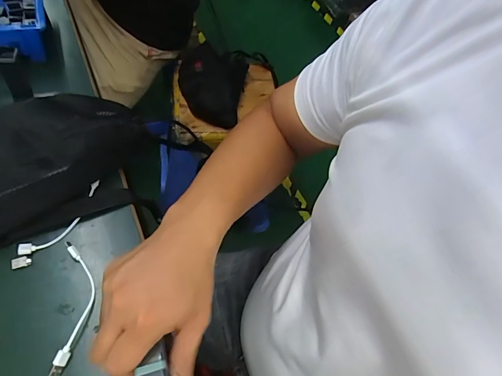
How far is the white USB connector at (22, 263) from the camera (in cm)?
42.4
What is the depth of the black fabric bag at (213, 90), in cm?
98.2
